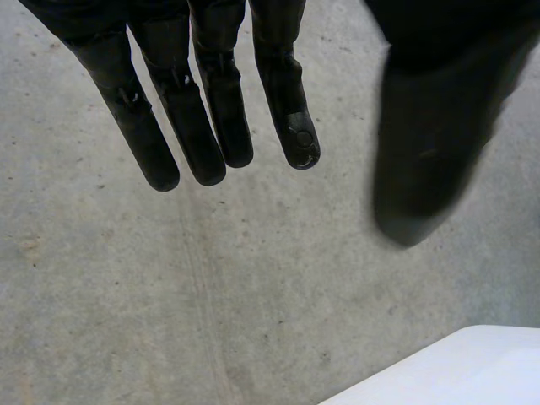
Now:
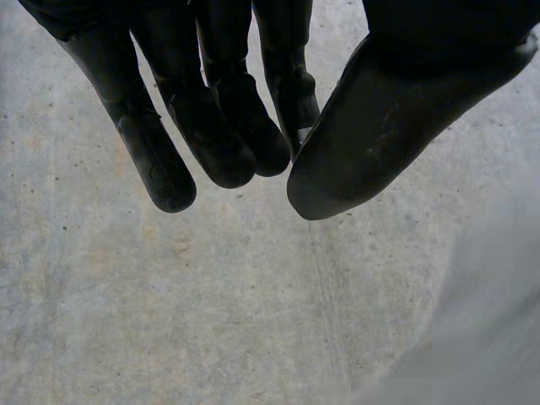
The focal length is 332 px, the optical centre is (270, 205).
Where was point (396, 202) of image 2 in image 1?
[268, 189]
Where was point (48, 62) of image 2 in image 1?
out of view
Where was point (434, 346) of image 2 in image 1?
[304, 322]
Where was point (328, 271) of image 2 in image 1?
[201, 260]
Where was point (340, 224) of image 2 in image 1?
[213, 213]
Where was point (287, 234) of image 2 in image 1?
[156, 225]
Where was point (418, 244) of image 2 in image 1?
[289, 228]
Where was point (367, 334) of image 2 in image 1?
[241, 318]
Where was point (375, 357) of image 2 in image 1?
[248, 339]
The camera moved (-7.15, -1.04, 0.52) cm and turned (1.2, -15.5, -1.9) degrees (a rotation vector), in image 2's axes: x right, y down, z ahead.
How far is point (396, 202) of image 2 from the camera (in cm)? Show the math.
Match in image 1: (268, 189)
Lens distortion: small
Without the rotation = (268, 189) rotated by (-1.2, 15.5, 1.9) degrees = (360, 197)
Parallax in x = 360 − 396 = -36 px
Pixels from centre = 360 − 270 = 90 px
Depth = (focal length × move right − pixels from centre × move ahead) ÷ parallax = (332 × (-7.15) − 90 × 0.52) ÷ (-36) = (-2373.8 − 46.8) ÷ (-36) = -2420.6 ÷ (-36) = 67.2 cm
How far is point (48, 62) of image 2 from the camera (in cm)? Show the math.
Match in image 1: out of view, so can't triangulate
Depth ≈ 63.6 cm
